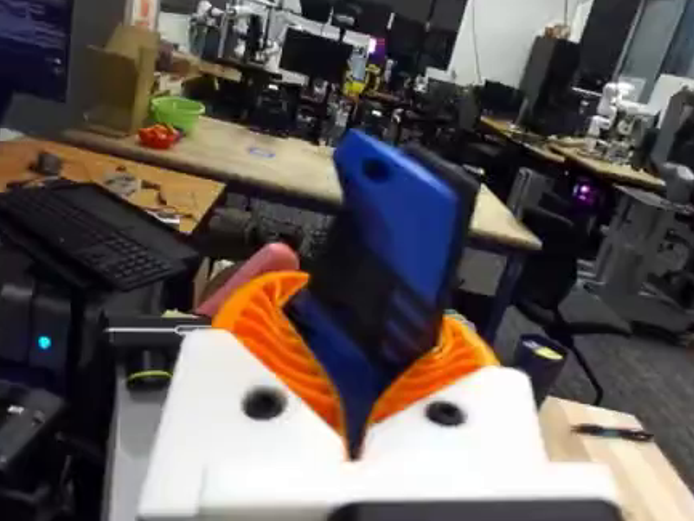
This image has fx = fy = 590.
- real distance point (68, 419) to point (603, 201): 4.4 m.
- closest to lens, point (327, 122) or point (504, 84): Point (327, 122).
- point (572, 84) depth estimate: 5.2 m.
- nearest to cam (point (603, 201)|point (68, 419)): Point (68, 419).
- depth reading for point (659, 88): 5.1 m.
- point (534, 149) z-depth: 4.5 m.
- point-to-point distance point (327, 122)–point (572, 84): 2.3 m.
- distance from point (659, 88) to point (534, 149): 1.5 m.
